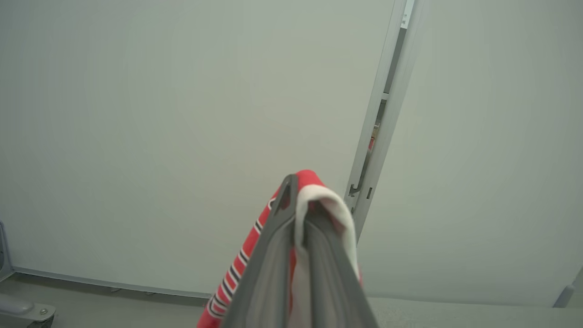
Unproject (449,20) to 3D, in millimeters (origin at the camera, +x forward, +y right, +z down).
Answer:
(523, 385, -348)

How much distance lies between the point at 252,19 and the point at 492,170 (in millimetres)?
779

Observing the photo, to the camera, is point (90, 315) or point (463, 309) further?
point (90, 315)

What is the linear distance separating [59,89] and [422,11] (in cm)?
88.0

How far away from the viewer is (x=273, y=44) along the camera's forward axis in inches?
20.03

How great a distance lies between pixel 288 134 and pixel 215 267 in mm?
451

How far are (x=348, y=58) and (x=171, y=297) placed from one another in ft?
2.96

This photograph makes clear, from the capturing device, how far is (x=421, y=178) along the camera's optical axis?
64.0 centimetres

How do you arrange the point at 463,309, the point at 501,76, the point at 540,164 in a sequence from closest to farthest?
1. the point at 463,309
2. the point at 501,76
3. the point at 540,164

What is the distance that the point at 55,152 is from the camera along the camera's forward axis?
0.54 meters

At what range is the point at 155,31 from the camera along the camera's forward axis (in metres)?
0.48

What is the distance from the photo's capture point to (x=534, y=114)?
60.5cm

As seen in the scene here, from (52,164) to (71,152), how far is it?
0.07 metres

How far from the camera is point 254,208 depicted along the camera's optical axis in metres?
0.62

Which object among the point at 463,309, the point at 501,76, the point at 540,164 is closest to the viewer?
the point at 463,309

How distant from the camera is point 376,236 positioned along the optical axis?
0.68 metres

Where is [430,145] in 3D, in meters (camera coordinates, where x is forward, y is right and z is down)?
(0.615, 0.388, -0.051)

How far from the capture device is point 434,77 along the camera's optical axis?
0.57 m

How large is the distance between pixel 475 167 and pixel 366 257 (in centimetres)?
41.5

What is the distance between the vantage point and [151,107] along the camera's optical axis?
1.742 feet

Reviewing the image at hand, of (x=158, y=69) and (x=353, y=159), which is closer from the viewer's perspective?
(x=158, y=69)

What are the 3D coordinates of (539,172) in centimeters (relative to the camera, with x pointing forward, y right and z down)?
(65.7, 77.1, 2.9)

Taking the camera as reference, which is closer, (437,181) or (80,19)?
(80,19)
